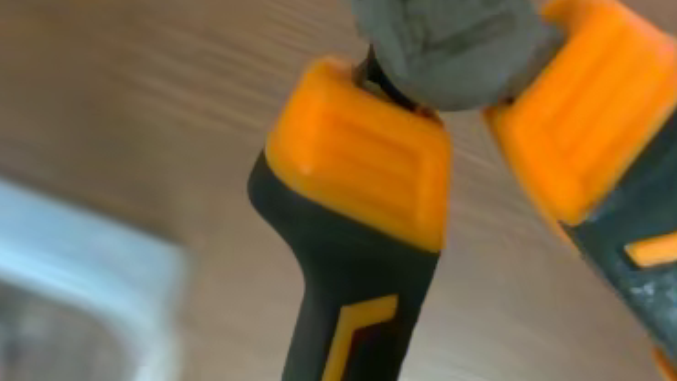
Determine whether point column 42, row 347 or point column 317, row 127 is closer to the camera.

point column 317, row 127

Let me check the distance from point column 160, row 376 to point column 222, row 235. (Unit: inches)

2.9

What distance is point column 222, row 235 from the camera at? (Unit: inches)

10.3

